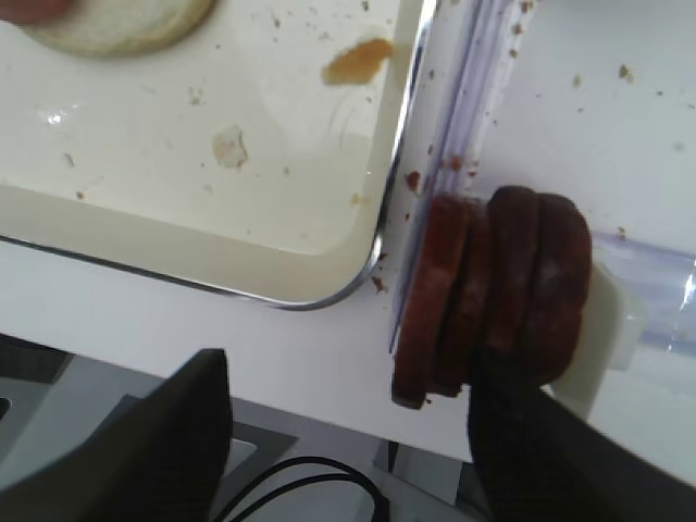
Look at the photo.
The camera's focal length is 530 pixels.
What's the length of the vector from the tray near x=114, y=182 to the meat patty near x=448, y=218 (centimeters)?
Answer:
13.0 centimeters
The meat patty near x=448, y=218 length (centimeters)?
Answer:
5.4 centimeters
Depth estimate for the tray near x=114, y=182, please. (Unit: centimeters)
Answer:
19.6 centimeters
